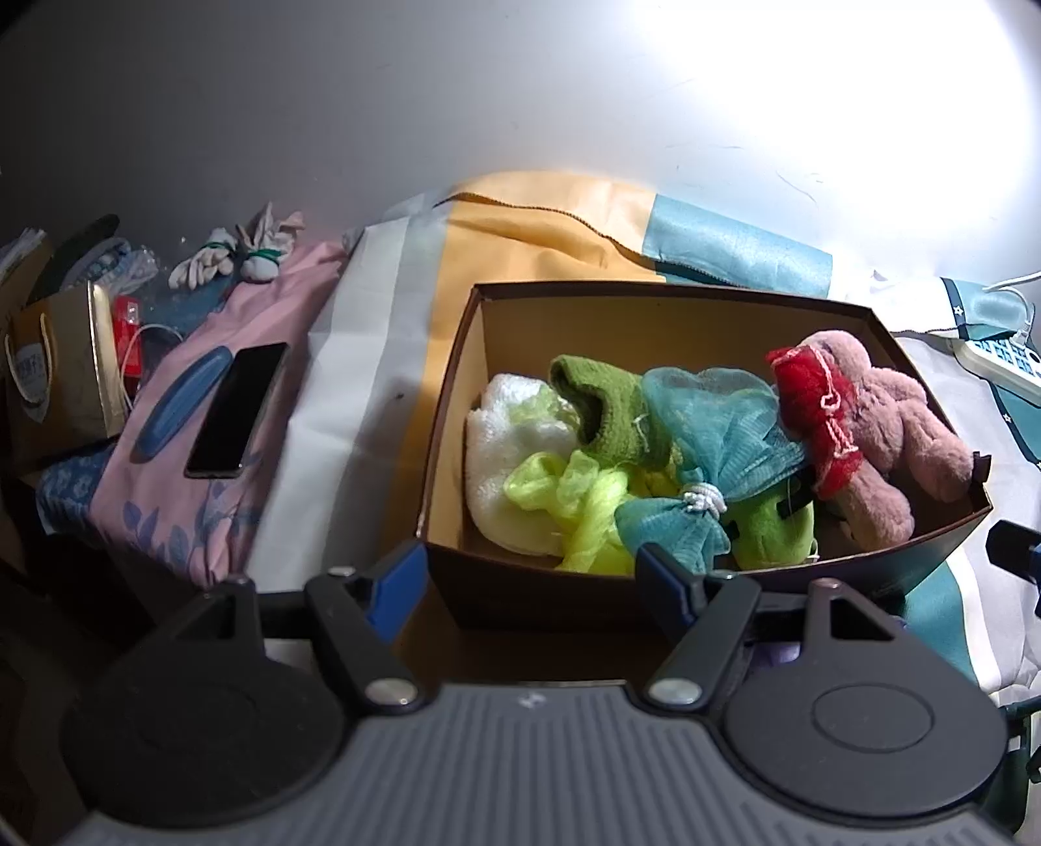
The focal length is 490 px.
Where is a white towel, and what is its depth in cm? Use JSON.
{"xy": [508, 456], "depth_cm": 28.5}
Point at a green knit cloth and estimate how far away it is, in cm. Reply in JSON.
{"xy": [606, 404], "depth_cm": 25.1}
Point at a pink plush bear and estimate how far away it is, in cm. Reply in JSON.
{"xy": [879, 443], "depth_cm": 24.1}
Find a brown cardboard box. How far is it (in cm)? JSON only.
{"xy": [651, 306], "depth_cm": 33.8}
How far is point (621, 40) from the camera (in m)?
0.383
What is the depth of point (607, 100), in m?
0.439
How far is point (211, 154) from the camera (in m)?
0.514
